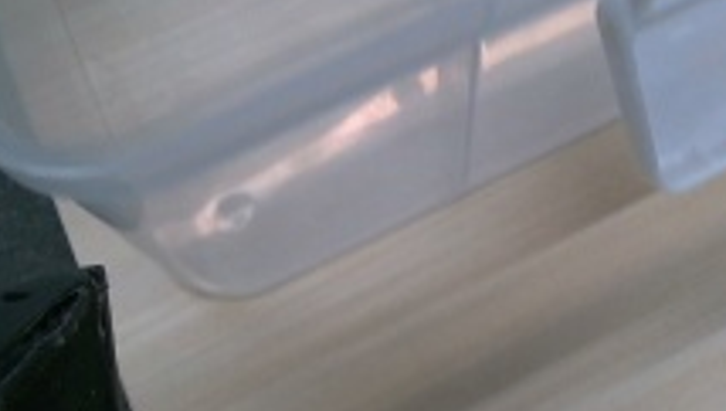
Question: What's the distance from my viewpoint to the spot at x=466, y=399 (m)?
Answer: 0.208

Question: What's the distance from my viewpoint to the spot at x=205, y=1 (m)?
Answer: 0.268

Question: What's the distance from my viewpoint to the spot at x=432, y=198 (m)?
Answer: 0.227

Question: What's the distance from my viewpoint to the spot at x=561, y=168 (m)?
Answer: 0.232

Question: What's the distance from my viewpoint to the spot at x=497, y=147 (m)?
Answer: 0.225

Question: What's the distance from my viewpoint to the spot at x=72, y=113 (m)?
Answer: 0.256

